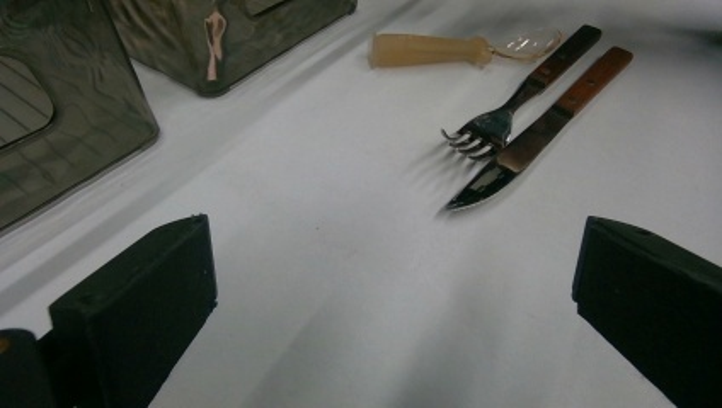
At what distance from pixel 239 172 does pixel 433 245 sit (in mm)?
95

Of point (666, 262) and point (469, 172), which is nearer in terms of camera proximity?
point (666, 262)

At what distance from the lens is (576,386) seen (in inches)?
4.95

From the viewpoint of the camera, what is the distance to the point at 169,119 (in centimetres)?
19.2

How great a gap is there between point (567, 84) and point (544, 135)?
0.066 meters

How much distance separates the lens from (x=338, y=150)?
0.187m

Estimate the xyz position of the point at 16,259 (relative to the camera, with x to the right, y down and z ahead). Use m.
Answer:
(-0.131, 0.021, 0.139)

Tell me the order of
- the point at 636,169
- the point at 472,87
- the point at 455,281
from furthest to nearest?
the point at 472,87 > the point at 636,169 > the point at 455,281

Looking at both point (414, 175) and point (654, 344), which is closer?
point (654, 344)

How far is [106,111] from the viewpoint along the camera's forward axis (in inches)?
5.99

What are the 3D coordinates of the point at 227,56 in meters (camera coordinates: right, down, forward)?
(-0.071, -0.079, 0.197)

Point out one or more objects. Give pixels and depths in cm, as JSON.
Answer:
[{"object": "fork", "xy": [513, 106], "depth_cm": 21.5}, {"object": "knife", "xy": [547, 138], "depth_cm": 19.8}, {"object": "spoon", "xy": [426, 48], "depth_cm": 22.9}]

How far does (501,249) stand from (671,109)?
0.569 ft

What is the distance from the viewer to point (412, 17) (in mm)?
282

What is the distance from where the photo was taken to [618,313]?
0.230ft

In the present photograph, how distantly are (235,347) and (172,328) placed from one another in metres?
0.056

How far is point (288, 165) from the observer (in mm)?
179

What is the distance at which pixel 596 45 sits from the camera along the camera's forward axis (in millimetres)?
275
